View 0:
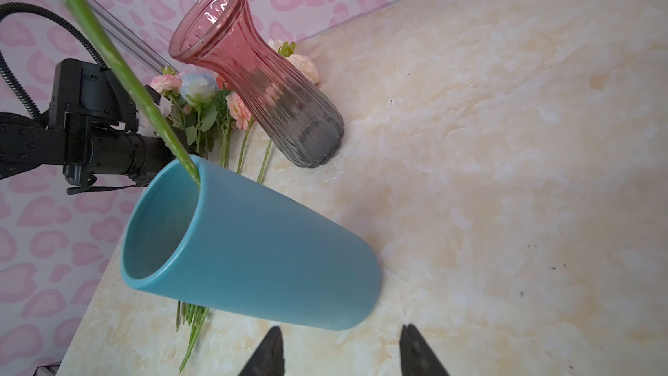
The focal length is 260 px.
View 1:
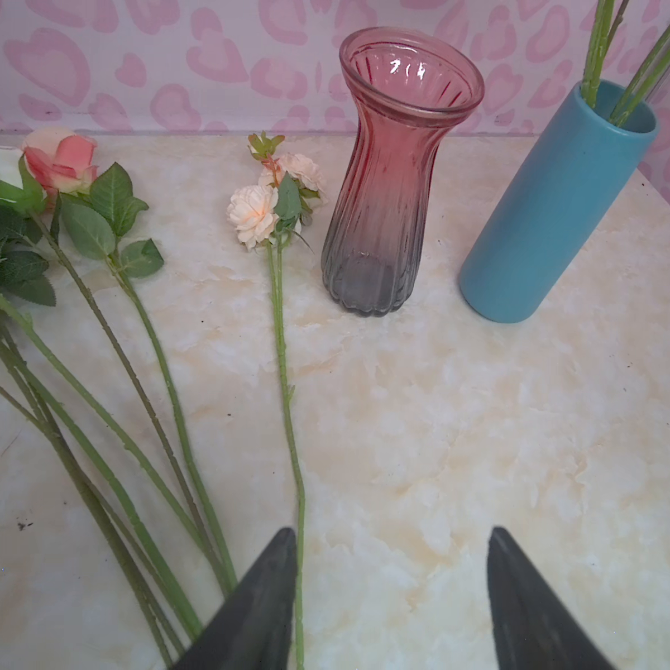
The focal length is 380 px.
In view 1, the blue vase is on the right.
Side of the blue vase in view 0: left.
